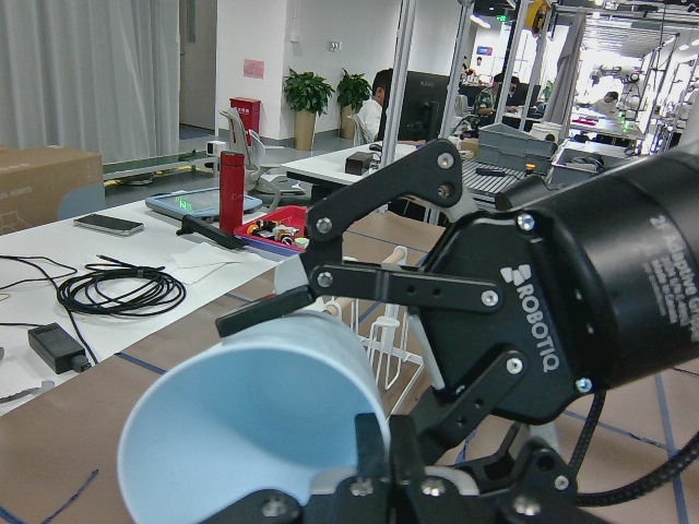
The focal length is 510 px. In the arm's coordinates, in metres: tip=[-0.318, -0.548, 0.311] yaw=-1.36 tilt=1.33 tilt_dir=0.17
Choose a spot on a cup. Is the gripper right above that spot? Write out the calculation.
Cup: pixel (253, 415)
Going straight down, the gripper lands: below the image
Error right in the image ≈ -0.050 m
Error up in the image ≈ 0.039 m
Image right, in the arm's axes = (cos(yaw), sin(yaw)) = (cos(-1.36), sin(-1.36)) = (0.209, -0.978)
Image up, in the arm's axes = (-sin(yaw), cos(yaw)) = (0.978, 0.209)
Move = error right · image right + error up · image up = -0.050 · (0.209, -0.978) + 0.039 · (0.978, 0.209) = (0.028, 0.057) m
Target = tip + move = (-0.318, -0.548) + (0.028, 0.057) = (-0.290, -0.491) m
Length of the move = √(0.028² + 0.057²) = 0.064 m
Lined up (within 0.02 m)? 0.064 ≥ 0.02, so no
